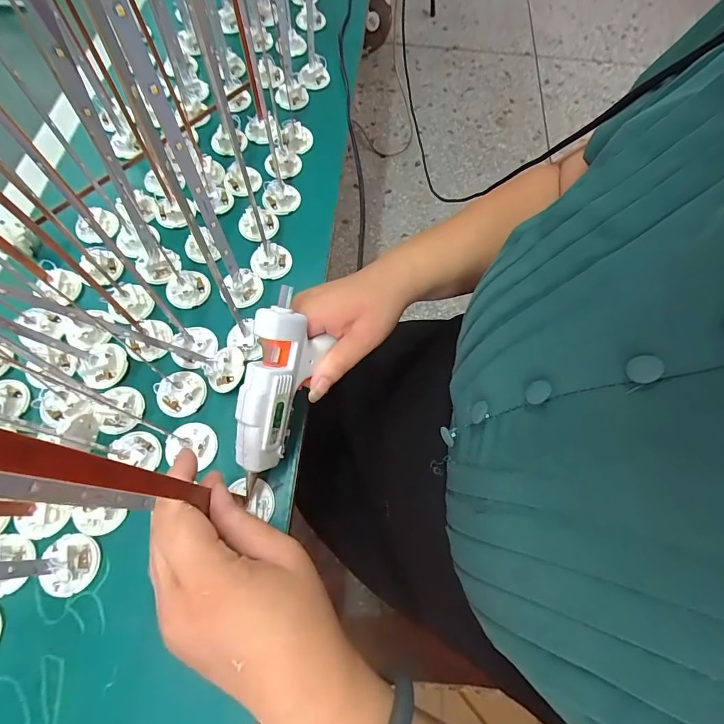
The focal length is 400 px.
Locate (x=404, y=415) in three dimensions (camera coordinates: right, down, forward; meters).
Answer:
(0.074, 0.095, 0.703)

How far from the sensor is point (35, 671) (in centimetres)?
25.6

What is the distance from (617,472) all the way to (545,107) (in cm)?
179.2

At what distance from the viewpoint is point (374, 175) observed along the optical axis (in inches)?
53.00

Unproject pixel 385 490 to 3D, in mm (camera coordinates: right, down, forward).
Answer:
(40, 220, 681)

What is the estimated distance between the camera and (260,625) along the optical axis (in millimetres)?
176

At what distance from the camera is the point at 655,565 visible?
130 mm

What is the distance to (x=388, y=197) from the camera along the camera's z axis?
133.1 centimetres

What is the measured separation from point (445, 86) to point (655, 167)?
169.0 centimetres

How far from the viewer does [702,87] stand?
0.18m

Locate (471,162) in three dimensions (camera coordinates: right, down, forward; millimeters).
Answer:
(394, -717, 1434)

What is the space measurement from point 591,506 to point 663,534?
2.2 cm

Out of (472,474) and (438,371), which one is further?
(438,371)

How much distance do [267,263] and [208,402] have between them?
0.451 ft

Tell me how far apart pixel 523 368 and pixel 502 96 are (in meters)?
1.74

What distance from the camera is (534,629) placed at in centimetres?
15.5

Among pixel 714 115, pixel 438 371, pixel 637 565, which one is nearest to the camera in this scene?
pixel 637 565

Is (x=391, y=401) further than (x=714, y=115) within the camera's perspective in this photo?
Yes

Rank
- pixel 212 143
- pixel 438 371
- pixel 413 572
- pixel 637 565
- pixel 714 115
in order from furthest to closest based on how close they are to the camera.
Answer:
pixel 438 371, pixel 413 572, pixel 212 143, pixel 714 115, pixel 637 565

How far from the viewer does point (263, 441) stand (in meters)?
0.27

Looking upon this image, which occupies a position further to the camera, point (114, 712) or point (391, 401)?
point (391, 401)

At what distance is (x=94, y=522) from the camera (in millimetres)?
280
